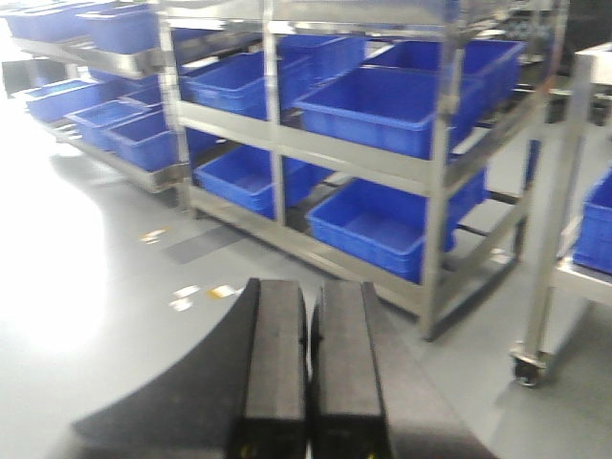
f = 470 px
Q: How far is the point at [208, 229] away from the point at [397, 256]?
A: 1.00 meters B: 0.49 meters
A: A
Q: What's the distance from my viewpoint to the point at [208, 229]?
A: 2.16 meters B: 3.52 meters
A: A
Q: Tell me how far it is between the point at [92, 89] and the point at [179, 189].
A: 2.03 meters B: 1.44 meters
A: B
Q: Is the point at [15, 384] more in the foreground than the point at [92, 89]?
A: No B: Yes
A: B
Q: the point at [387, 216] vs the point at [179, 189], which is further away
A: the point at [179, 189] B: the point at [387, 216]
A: A
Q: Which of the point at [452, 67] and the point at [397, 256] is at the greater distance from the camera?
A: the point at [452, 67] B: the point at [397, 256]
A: B
